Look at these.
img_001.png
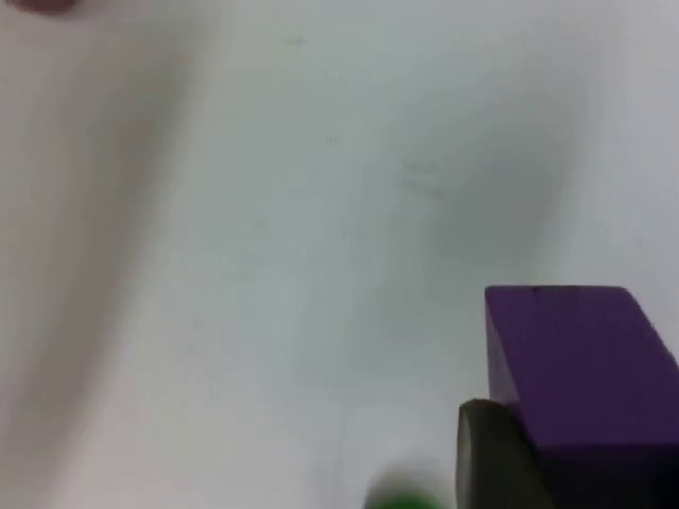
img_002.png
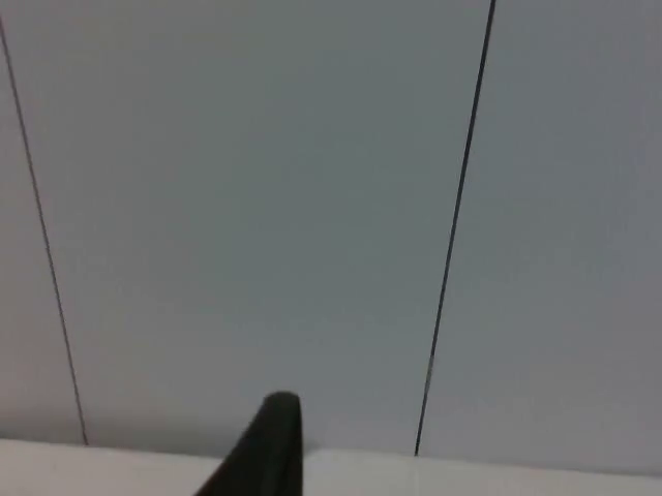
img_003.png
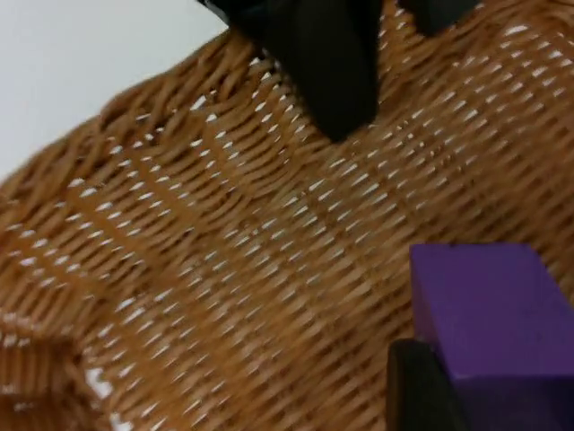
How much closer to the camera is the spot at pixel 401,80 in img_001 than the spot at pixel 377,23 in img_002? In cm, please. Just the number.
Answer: 13.2
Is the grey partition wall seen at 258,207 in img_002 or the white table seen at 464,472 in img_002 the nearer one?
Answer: grey partition wall
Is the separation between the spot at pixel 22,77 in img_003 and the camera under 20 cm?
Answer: no
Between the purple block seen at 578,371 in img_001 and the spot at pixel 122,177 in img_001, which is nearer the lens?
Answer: purple block seen at 578,371 in img_001
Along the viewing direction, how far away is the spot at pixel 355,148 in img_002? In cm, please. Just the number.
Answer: 55.9
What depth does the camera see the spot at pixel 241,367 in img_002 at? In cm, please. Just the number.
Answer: 71.5
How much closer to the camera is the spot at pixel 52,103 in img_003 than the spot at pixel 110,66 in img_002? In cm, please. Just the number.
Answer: 14.8
